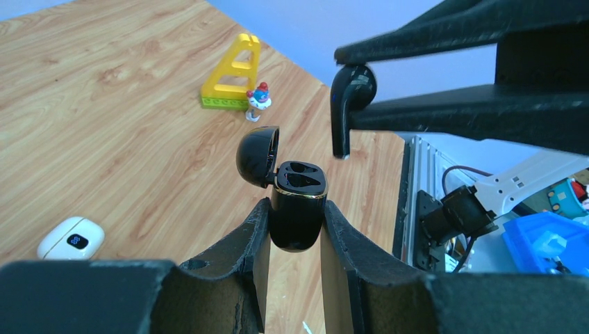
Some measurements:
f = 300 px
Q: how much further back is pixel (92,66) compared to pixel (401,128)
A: 36.2 cm
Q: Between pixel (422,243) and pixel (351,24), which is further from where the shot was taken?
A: pixel (351,24)
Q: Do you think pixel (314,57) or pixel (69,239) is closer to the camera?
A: pixel (69,239)
